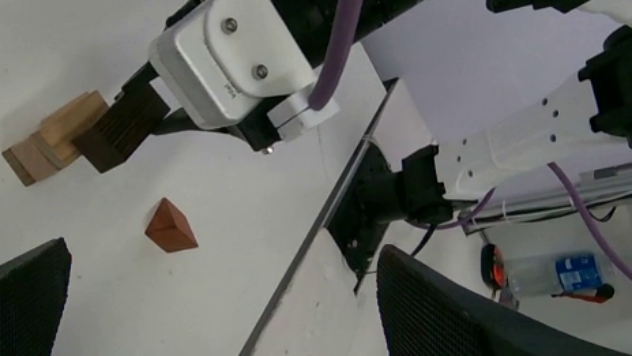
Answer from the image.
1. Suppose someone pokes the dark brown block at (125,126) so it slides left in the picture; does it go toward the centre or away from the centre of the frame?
away from the centre
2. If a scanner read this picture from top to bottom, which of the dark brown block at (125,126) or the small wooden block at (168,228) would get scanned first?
the dark brown block
